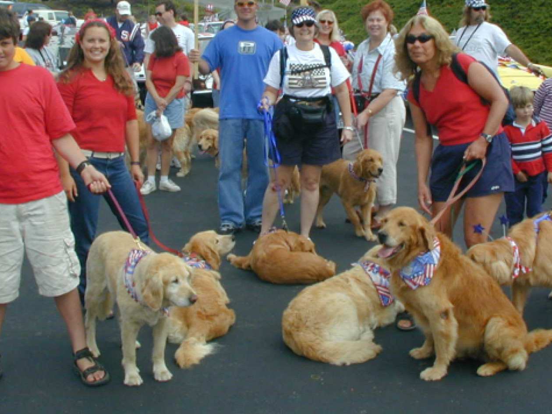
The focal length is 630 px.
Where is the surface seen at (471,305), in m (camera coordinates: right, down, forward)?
(1.14, 0.57, 3.68)

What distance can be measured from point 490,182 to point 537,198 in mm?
2075

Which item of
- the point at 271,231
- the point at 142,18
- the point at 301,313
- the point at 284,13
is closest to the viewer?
the point at 301,313

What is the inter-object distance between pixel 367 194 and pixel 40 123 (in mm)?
3815

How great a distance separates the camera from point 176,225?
695cm

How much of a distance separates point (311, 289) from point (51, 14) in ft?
127

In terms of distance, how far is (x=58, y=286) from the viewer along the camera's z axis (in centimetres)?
354

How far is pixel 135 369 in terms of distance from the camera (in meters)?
3.71

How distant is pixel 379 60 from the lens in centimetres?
632

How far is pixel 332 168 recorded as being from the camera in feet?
22.3

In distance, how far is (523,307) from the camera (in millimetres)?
4516

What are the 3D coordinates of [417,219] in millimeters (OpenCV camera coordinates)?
(806, 72, 3577)

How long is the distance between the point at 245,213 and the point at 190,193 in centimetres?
169

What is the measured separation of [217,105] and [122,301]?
8.67 metres

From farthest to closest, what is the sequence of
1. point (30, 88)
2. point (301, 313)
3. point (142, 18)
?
point (142, 18)
point (301, 313)
point (30, 88)

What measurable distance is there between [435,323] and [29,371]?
248 cm

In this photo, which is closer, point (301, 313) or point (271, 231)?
point (301, 313)

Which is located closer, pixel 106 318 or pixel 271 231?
pixel 106 318

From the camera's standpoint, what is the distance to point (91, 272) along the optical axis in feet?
13.0

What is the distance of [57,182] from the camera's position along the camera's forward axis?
3513 mm

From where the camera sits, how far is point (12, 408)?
11.3 feet

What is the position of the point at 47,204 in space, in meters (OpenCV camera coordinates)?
(-1.26, -0.01, 3.43)

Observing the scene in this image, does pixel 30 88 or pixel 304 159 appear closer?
pixel 30 88
